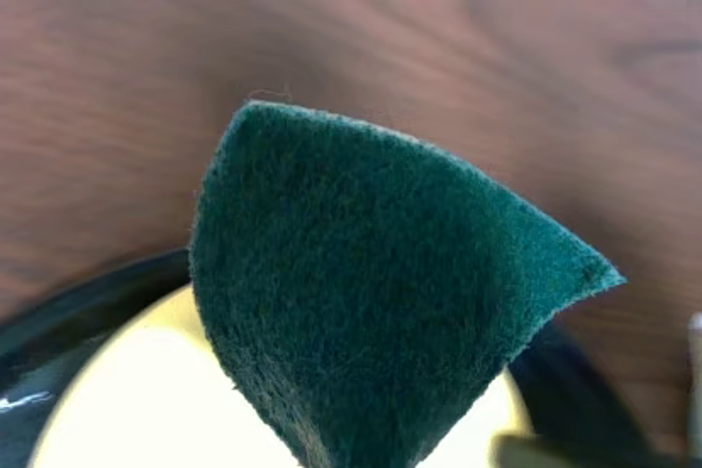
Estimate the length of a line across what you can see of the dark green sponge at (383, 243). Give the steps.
Real span ≈ 5.1 cm
Edges: (243, 394), (461, 161)
Span in pixels = √((461 − 243)² + (394 − 161)²) = 319 px
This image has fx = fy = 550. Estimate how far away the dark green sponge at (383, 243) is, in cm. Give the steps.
Depth = focal length × real span ÷ span in pixels = 550 × 5.1 ÷ 319 = 8.8 cm
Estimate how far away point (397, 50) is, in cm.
26.6
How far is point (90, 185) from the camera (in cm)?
20.3
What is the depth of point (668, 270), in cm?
31.1
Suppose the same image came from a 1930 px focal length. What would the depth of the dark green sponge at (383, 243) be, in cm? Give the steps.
Depth = focal length × real span ÷ span in pixels = 1930 × 5.1 ÷ 319 = 30.9 cm
